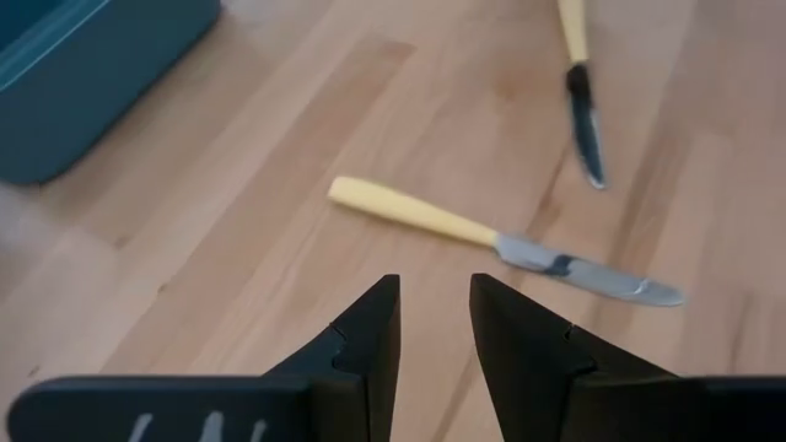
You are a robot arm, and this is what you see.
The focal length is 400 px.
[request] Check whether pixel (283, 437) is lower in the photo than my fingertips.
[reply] Yes
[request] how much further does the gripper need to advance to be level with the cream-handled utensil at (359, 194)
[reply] 15.7 cm
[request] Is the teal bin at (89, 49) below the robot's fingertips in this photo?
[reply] No
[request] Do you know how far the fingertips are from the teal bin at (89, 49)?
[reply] 30.2 cm
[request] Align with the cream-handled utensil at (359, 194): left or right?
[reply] Left
